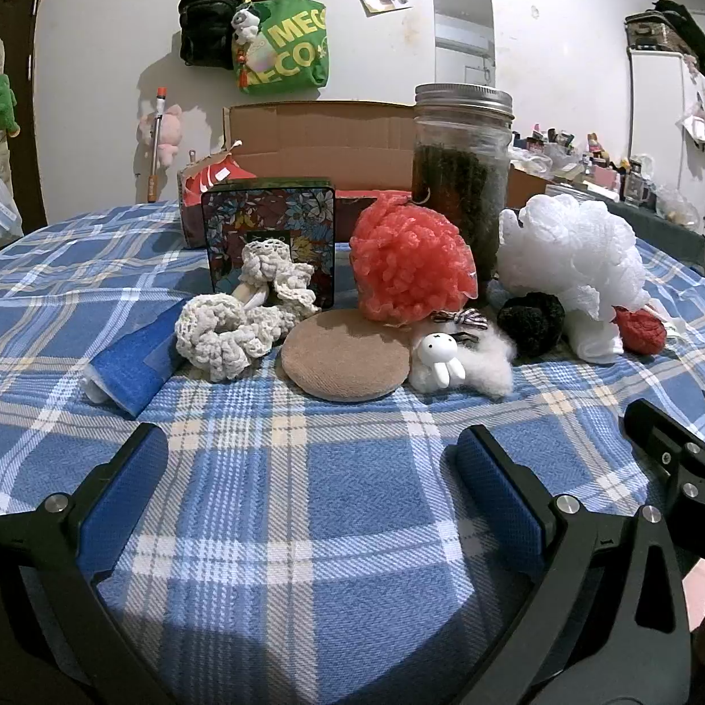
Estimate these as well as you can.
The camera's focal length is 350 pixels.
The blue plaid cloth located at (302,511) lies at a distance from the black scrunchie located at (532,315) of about 12.7 cm.
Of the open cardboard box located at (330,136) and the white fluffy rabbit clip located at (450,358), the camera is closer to the white fluffy rabbit clip.
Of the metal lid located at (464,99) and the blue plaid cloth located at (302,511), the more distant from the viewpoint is the metal lid.
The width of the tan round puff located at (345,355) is 5.2 cm.
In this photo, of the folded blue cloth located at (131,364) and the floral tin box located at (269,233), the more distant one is the floral tin box.
